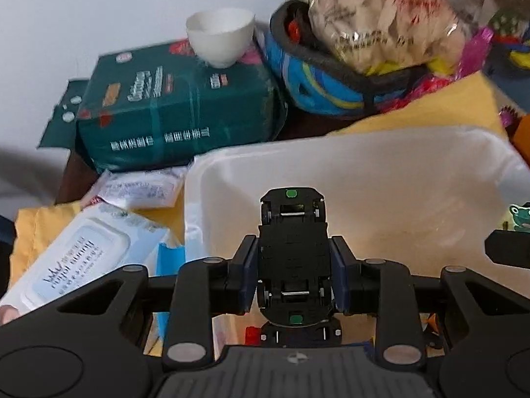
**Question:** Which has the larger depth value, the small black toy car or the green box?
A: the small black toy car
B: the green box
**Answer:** B: the green box

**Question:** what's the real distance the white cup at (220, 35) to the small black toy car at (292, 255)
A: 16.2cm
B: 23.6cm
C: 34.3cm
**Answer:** C: 34.3cm

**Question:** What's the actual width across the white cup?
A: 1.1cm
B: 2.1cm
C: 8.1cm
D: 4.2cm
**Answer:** C: 8.1cm

